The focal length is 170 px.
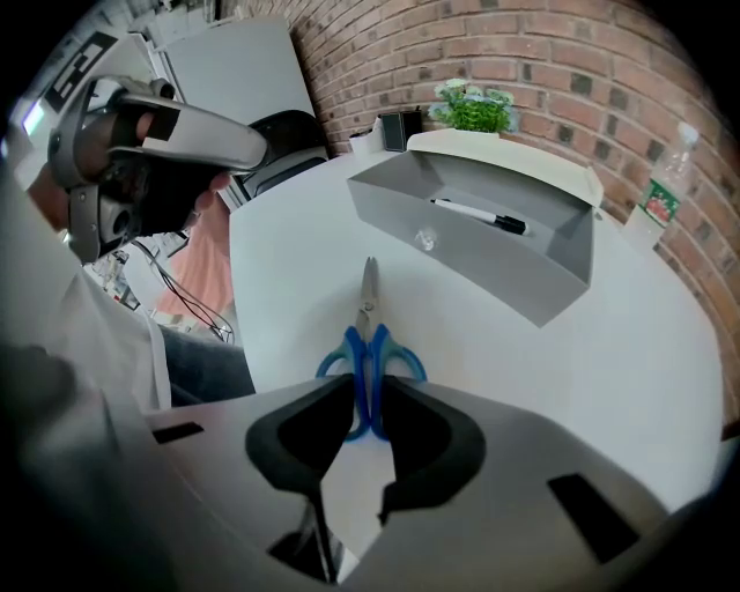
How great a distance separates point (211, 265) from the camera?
0.698 meters

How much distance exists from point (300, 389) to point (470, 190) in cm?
28.8

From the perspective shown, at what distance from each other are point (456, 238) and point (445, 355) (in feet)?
0.287

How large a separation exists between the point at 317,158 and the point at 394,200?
824 millimetres

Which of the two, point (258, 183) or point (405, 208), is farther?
point (258, 183)

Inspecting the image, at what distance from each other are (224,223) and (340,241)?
0.864 metres

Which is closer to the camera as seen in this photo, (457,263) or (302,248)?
(457,263)

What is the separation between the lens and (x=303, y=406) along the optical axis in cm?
6.3

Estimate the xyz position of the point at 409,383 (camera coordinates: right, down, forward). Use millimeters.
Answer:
(21, 51, 91)

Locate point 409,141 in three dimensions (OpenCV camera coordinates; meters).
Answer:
(0.055, -0.217, 0.202)

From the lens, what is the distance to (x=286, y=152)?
0.573 meters

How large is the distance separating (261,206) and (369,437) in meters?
0.510

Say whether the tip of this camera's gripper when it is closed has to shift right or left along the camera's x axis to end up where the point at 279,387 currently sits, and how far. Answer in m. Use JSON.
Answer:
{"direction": "left", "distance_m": 0.067}

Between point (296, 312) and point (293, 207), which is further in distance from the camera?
point (293, 207)

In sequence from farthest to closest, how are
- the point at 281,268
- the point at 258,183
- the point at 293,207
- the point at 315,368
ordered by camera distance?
the point at 258,183, the point at 293,207, the point at 281,268, the point at 315,368

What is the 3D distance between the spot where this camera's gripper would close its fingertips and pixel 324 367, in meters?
0.037

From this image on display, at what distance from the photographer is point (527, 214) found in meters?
0.160

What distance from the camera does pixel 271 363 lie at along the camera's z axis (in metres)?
0.132

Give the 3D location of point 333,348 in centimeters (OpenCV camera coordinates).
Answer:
(-3.0, 4.4, 13.2)

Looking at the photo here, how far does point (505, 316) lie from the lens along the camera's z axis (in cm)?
11.8

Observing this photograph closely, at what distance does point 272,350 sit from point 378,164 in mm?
244

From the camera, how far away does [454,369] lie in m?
0.106

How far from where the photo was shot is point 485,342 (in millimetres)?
111

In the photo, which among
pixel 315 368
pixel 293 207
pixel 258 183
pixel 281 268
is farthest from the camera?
pixel 258 183

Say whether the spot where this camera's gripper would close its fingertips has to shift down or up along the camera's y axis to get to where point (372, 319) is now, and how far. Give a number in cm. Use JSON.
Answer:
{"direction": "up", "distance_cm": 3.1}

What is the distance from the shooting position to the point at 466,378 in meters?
0.101

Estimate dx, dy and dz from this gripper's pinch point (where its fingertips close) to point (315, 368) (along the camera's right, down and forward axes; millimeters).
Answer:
(-37, 5, 18)
